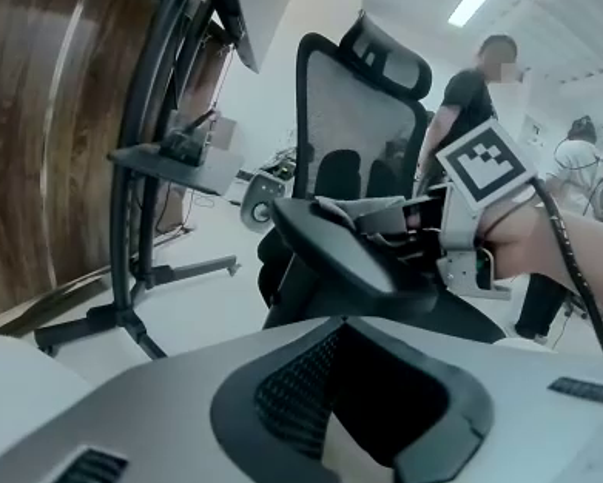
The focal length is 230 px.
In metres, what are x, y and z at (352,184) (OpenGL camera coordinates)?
(0.142, 0.160, -0.632)

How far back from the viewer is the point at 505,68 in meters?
0.613

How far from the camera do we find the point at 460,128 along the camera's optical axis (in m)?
0.709

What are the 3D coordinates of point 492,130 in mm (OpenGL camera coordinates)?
(161, 90, -140)

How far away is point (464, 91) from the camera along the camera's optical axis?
0.652 metres

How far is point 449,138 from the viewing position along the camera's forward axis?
74.7 centimetres

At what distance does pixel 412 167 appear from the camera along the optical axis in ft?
2.347

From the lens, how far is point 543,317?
107.4 centimetres

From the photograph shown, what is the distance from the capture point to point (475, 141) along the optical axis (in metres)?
0.150

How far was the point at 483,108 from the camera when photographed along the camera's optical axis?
0.652 meters

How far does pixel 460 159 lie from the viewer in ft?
0.522
